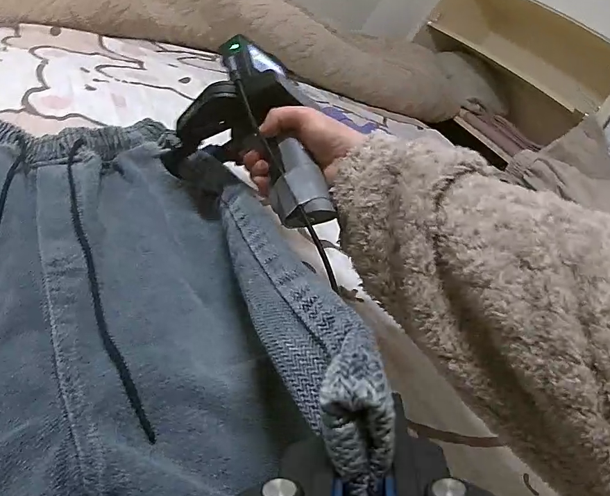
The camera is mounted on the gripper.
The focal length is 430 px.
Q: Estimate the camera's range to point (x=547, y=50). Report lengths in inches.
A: 51.2in
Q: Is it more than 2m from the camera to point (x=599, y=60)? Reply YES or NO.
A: NO
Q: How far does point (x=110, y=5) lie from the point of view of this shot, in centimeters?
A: 71.5cm
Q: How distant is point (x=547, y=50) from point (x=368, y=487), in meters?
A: 1.715m
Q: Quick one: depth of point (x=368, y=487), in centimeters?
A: 8.3cm
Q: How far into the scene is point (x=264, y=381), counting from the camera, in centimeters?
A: 27.0cm
